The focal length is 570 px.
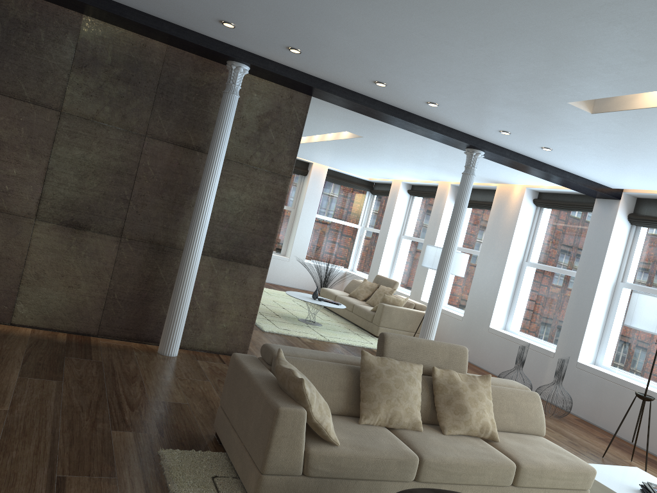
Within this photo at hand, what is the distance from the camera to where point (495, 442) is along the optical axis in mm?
4068

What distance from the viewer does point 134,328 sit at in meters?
5.65

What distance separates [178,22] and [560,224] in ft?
21.2

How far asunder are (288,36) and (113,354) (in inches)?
125

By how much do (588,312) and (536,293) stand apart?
135cm

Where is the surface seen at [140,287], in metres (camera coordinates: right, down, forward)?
(-1.86, 0.40, 5.63)

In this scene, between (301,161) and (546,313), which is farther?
(301,161)

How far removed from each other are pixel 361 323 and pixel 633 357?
428 cm

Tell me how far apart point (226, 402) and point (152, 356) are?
1.87 m

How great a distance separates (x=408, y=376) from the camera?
3.93 m

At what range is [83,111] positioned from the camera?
17.1 feet

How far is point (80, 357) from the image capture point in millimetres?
4815

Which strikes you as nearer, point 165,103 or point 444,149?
point 165,103

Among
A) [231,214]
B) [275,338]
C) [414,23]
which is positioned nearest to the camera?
[414,23]

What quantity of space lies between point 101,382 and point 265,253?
2.25m

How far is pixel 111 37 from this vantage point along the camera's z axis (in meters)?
5.24

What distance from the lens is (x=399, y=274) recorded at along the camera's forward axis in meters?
12.6

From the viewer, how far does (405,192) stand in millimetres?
12750

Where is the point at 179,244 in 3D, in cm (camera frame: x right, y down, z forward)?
(-150, -2, 572)

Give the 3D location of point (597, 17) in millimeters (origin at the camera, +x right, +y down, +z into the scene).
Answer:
(1415, -1206, 2999)

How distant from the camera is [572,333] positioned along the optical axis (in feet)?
25.4

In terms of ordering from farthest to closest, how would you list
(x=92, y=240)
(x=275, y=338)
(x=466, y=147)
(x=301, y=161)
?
1. (x=301, y=161)
2. (x=275, y=338)
3. (x=466, y=147)
4. (x=92, y=240)

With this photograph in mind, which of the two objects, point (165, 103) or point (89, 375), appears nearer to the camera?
point (89, 375)
